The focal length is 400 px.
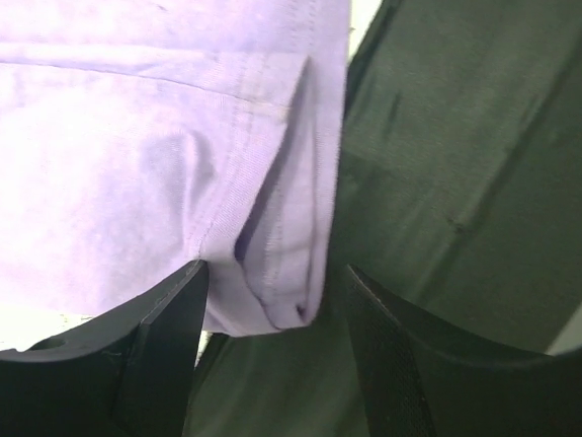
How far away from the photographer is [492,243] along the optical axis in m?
0.156

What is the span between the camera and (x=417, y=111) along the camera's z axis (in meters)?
0.149

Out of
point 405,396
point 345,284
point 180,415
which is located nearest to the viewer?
point 405,396

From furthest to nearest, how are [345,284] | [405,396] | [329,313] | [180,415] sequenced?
[329,313] > [345,284] > [180,415] > [405,396]

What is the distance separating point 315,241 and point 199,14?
0.315ft

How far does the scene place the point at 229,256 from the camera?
0.514ft

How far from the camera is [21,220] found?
163 mm

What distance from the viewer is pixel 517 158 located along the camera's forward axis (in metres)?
0.150

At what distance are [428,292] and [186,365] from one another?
3.85 inches

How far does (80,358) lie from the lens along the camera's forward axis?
5.9cm

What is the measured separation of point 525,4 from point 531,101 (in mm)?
33

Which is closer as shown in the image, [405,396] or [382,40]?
[405,396]

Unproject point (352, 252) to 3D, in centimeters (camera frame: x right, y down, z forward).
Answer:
(2.5, 1.4, 16.0)

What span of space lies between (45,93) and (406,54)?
140 millimetres

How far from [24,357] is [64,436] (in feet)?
0.044

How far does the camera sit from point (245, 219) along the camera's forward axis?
0.153 meters

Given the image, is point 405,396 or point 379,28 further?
point 379,28

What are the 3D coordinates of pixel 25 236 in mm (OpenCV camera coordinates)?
(-114, 8, 164)

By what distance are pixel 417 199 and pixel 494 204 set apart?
0.095 ft

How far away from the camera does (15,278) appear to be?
0.552 feet

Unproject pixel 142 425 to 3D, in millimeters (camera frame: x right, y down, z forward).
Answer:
(-31, 44, 81)

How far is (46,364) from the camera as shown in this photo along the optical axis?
0.050 metres

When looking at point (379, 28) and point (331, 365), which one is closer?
point (379, 28)
